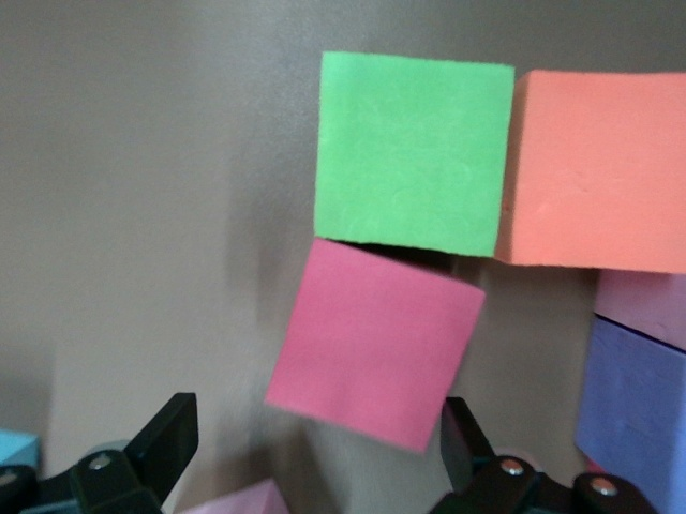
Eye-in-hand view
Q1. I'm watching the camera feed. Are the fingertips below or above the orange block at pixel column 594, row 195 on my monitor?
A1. below

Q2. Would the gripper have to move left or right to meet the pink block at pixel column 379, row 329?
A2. right

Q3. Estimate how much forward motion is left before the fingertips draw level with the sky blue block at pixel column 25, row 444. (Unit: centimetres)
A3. around 3.8 cm

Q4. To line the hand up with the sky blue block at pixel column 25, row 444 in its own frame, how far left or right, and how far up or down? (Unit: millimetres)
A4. left 149 mm and down 33 mm

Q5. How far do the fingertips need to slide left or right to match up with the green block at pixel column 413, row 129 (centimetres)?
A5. right 3.1 cm

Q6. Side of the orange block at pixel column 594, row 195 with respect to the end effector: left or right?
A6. right

